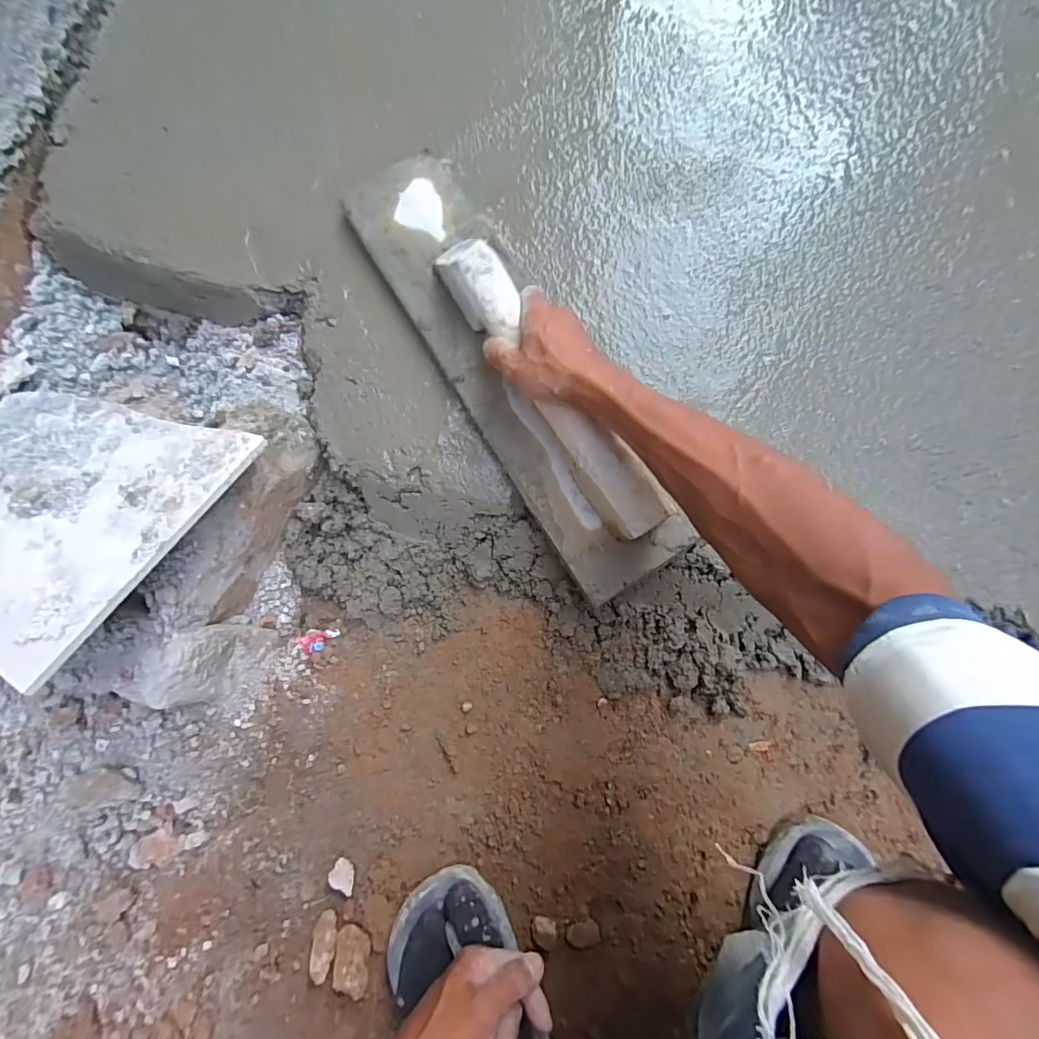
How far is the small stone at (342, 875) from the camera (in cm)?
49.0
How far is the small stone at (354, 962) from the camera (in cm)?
47.0
